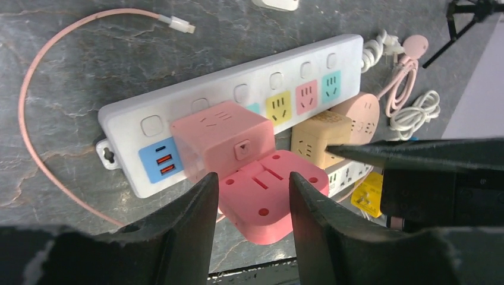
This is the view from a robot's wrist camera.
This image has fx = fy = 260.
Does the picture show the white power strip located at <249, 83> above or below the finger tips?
Above
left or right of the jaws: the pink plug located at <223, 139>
Left
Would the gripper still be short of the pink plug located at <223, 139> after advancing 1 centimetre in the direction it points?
Yes
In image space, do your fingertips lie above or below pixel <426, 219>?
Above
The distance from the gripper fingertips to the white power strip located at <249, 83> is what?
About 4.5 inches
